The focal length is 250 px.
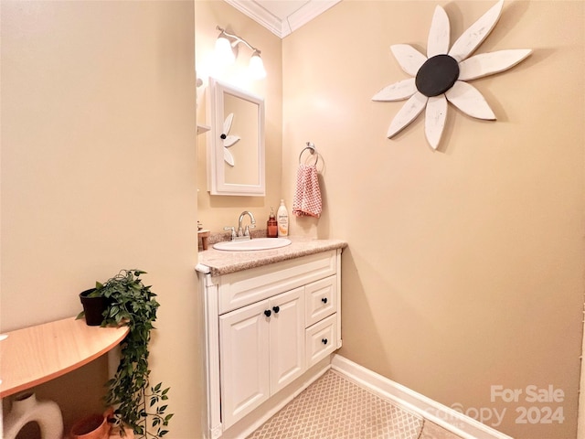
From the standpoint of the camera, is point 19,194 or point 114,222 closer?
point 19,194

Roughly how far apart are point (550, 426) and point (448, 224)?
943 millimetres

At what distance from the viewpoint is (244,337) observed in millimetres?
1154

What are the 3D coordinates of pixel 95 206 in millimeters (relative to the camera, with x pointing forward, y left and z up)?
(811, 638, 43)

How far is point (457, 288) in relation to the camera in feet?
4.18

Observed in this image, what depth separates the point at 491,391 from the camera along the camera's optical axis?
120 cm

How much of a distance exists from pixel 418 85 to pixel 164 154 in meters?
1.28

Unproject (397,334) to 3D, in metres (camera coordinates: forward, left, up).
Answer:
(1.48, -0.62, -0.68)

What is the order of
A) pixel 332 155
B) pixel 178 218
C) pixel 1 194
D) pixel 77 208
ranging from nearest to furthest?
pixel 1 194
pixel 77 208
pixel 178 218
pixel 332 155

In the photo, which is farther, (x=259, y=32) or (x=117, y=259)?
(x=259, y=32)

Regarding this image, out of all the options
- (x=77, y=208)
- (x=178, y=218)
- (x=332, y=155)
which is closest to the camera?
(x=77, y=208)

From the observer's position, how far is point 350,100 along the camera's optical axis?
161 centimetres

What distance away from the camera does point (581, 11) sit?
0.96 metres

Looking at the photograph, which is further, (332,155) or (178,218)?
(332,155)

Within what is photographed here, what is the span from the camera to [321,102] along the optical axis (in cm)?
175

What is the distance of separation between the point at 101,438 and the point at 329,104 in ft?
6.24

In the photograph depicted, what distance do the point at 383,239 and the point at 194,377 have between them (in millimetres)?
1206

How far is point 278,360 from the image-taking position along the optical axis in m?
1.31

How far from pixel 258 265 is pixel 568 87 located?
145 cm

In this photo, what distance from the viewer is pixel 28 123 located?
69 cm

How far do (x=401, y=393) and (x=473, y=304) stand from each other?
688mm

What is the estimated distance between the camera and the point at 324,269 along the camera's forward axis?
1557 mm

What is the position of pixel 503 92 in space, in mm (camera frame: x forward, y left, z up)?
(1108, -933, 561)
